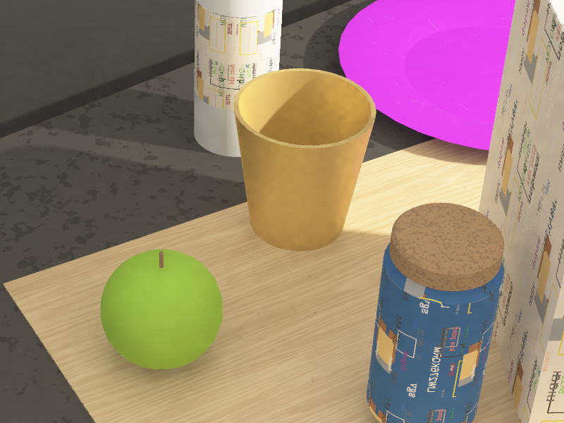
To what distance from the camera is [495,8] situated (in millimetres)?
1130

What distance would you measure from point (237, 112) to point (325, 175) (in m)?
0.068

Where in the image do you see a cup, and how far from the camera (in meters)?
(298, 176), 0.834 meters

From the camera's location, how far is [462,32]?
43.66 inches

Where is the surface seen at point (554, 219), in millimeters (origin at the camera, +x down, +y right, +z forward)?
(4, 142, 701)

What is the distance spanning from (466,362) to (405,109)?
1.058ft

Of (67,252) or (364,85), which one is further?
(364,85)

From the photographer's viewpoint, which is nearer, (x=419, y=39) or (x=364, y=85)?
(x=364, y=85)

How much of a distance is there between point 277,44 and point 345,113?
8.1 centimetres

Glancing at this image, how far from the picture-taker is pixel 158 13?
1147mm

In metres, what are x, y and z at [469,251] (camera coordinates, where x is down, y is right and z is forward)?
(0.021, 0.096, 0.690)

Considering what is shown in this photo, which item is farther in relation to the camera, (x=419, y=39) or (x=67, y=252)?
(x=419, y=39)

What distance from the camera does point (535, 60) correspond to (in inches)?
28.82

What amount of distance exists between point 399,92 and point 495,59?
104mm

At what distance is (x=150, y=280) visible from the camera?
75.7cm

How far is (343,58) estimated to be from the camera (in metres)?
1.046

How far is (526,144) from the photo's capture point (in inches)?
29.61

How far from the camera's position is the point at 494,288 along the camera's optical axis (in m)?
0.697
